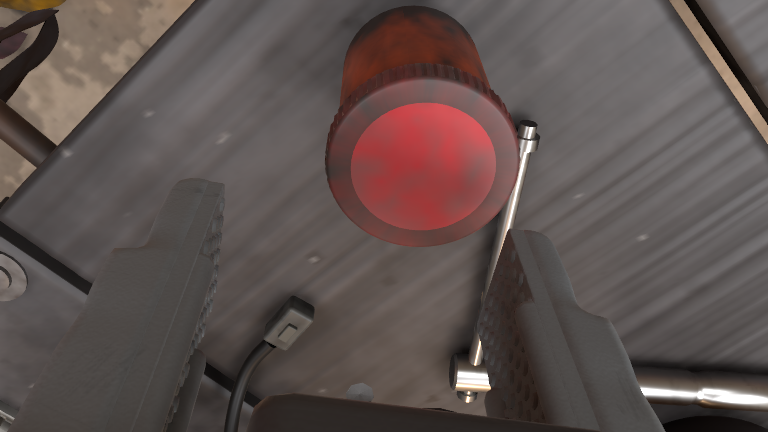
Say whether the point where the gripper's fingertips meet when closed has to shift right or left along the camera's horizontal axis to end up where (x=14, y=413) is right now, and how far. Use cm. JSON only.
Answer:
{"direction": "left", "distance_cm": 15.1}

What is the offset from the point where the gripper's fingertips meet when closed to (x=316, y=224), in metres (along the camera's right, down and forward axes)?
(-0.018, -0.006, 0.093)

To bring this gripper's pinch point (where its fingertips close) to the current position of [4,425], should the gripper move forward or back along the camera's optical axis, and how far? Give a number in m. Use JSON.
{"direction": "forward", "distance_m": 0.137}

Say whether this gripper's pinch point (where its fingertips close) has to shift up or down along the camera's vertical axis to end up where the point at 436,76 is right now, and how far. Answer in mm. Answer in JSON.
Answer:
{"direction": "up", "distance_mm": 40}

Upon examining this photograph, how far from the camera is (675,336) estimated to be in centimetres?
28.1

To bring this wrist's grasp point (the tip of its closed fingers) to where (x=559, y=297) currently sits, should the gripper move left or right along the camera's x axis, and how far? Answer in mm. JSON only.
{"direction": "right", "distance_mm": 39}

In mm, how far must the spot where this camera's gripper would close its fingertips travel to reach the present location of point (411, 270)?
106

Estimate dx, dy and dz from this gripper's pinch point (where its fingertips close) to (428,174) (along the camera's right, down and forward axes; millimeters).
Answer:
(16, -19, 9)

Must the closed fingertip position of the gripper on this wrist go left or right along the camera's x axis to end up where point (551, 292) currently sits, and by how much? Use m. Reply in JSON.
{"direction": "right", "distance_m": 0.038}

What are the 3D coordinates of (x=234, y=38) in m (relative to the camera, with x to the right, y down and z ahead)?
(-0.045, -0.054, 0.214)

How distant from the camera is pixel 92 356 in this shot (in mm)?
96

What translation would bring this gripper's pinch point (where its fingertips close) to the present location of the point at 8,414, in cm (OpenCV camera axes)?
(-15.2, 7.4, 13.7)

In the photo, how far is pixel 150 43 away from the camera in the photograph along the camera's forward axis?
0.674 meters

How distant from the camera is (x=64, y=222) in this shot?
0.816 ft

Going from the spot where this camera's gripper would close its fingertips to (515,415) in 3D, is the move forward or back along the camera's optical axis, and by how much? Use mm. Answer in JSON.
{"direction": "back", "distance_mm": 26}

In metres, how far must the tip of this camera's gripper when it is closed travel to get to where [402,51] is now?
0.054

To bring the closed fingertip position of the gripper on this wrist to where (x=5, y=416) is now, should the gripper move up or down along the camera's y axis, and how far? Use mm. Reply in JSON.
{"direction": "down", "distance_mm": 75}
